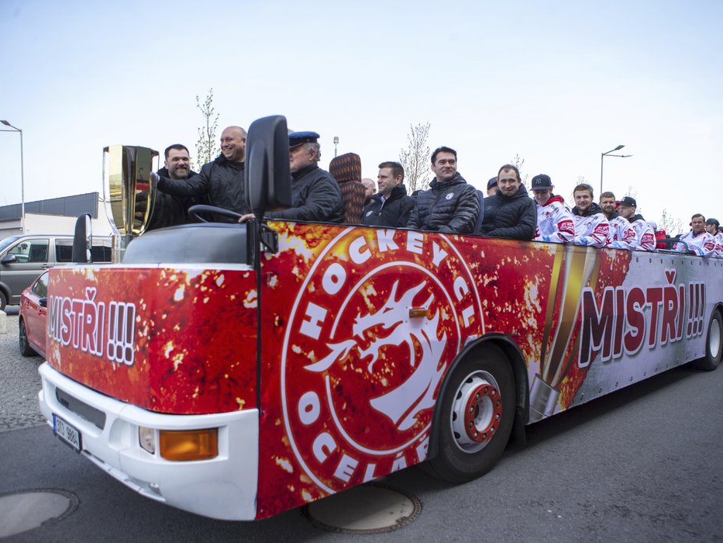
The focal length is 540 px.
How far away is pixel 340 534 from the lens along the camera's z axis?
2860 mm

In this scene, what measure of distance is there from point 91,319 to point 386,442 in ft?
5.55

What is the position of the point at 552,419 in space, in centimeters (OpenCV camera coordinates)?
(187, 145, 522)

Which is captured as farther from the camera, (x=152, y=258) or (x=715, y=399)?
(x=715, y=399)

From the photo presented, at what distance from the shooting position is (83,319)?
297 cm

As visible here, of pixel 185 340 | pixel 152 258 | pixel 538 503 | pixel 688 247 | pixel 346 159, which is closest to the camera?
pixel 185 340

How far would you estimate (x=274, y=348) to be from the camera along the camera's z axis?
7.93ft

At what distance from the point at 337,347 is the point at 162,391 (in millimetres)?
817

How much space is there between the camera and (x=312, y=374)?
2559mm

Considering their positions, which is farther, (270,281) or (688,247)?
(688,247)

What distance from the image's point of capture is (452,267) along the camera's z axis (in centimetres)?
333

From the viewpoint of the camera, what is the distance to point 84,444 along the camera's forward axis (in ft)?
9.08

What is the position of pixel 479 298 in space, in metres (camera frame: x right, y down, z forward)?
(0.78, 0.18, 3.52)

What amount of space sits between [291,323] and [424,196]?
9.22ft

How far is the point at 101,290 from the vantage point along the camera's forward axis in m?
2.79

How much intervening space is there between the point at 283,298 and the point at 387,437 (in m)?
1.05

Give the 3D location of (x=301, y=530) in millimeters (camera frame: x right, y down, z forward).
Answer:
(-320, 1392, 2910)

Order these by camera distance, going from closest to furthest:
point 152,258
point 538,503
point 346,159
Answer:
point 152,258 → point 538,503 → point 346,159

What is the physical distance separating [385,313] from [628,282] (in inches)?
135

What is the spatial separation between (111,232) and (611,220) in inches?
282

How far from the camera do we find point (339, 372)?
268 centimetres

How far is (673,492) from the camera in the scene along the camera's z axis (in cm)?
342

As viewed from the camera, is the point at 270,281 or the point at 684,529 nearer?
the point at 270,281
